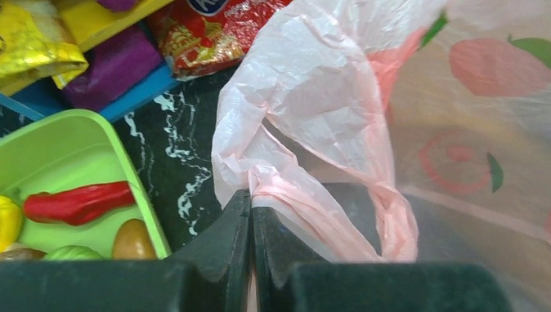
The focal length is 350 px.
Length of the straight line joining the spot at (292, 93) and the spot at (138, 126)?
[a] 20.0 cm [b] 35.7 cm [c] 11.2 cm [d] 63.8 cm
b
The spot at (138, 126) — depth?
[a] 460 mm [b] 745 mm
a
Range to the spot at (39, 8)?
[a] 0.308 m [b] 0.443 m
a
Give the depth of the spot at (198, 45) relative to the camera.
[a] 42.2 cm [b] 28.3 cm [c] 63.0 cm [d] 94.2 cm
a
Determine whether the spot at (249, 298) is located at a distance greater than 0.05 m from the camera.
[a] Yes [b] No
a
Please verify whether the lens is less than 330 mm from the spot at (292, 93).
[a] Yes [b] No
a
